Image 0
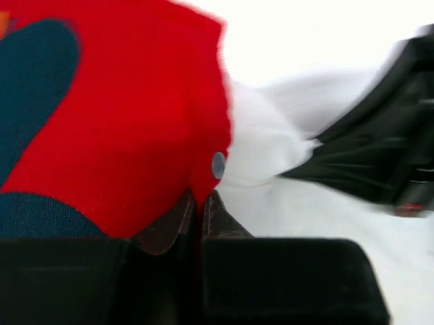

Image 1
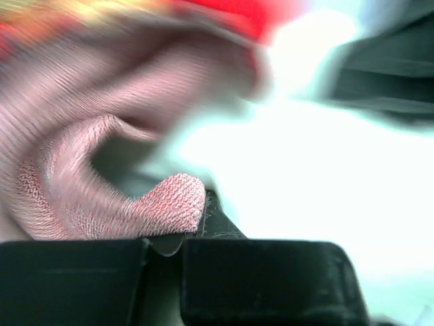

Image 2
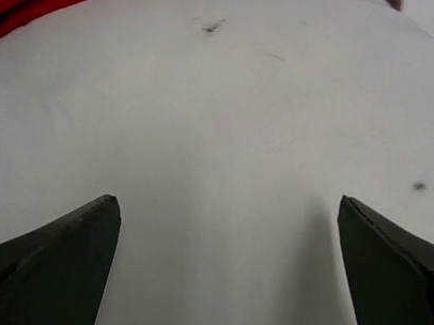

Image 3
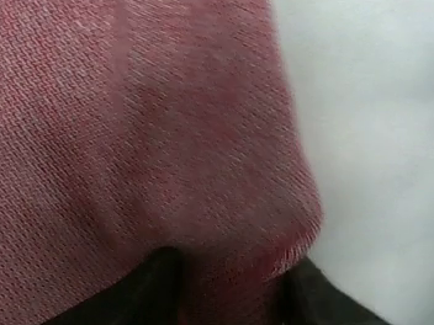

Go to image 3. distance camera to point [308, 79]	14.2 cm.
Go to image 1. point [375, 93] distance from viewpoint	14.6 cm.
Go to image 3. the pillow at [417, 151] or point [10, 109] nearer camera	Point [10, 109].
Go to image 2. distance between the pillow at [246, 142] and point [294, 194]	2.9 cm.
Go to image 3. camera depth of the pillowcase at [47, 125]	12.8 cm.
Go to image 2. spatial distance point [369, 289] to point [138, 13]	16.3 cm.
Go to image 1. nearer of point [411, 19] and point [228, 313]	Point [228, 313].
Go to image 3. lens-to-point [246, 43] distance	12.6 cm.
